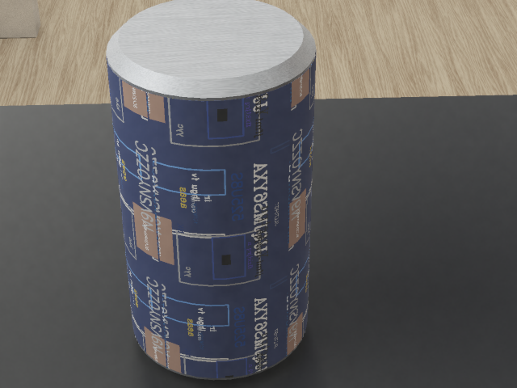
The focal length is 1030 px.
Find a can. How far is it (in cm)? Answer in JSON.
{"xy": [215, 181], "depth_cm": 31.5}
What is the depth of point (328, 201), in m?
0.46
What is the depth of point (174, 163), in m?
0.31
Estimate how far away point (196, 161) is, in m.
0.31
